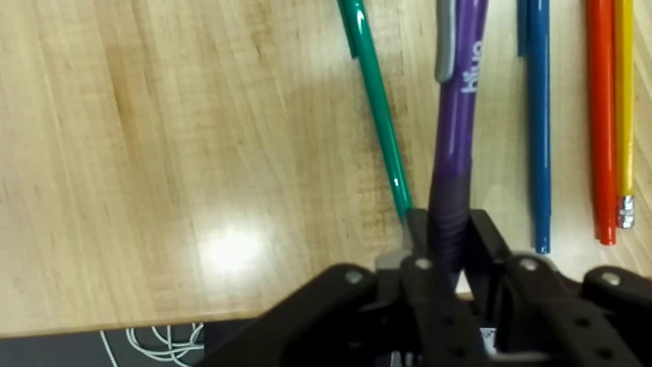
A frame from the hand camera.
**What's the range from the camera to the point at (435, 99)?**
20.8 cm.

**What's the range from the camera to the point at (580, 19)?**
19.4 cm.

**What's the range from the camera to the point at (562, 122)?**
20.3 cm.

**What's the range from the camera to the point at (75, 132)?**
23.0 cm.

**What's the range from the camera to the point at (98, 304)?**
24.6 cm.

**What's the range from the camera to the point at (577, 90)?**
20.0 cm.

